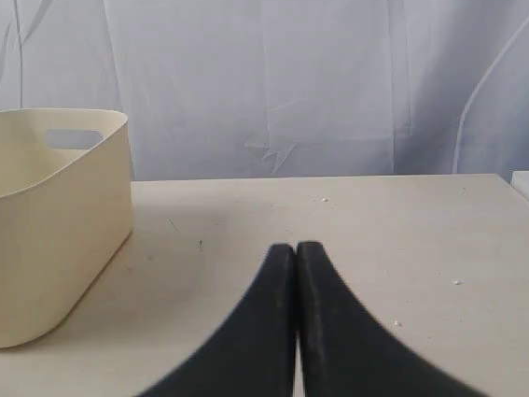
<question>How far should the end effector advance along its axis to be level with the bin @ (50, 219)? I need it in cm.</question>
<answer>23.2 cm</answer>
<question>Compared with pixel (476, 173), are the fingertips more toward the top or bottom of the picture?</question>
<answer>bottom</answer>
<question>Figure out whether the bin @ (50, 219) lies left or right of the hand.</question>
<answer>left</answer>
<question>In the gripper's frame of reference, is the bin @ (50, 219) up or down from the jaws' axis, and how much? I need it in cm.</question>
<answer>down by 10.6 cm</answer>
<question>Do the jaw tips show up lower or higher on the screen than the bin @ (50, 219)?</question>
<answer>lower</answer>
